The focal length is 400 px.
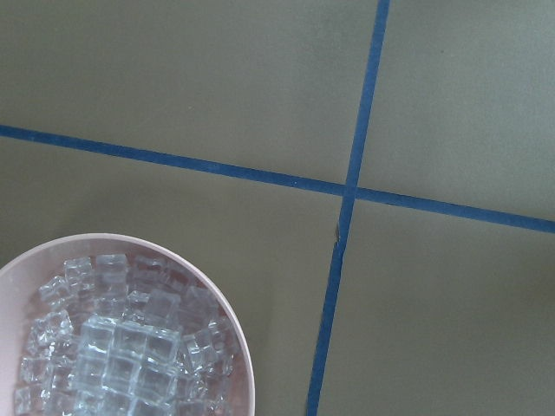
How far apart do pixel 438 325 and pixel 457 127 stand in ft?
0.556

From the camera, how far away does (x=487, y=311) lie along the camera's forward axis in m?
0.336

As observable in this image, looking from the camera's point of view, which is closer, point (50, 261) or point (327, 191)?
point (50, 261)

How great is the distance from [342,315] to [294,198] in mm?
107

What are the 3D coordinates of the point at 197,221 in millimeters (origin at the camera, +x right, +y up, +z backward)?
(-72, -13, -353)

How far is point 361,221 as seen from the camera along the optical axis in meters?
0.346

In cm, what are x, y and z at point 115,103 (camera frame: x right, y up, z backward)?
(-14.8, 9.4, -36.3)

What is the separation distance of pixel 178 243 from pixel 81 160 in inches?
4.59

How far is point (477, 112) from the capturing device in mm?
346

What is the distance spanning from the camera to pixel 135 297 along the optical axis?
0.986ft

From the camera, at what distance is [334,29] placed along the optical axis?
14.05 inches

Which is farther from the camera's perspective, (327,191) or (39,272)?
(327,191)

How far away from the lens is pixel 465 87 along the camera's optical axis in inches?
13.68

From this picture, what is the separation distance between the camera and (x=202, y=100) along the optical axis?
35.9 centimetres

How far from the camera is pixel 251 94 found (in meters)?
0.357

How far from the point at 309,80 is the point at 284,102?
0.030 meters

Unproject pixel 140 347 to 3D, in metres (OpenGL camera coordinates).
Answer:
(-0.100, -0.102, -0.290)

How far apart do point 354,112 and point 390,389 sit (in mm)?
239

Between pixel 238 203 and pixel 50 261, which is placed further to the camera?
pixel 238 203

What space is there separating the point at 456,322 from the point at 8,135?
43.1cm

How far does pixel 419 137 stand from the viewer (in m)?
0.347
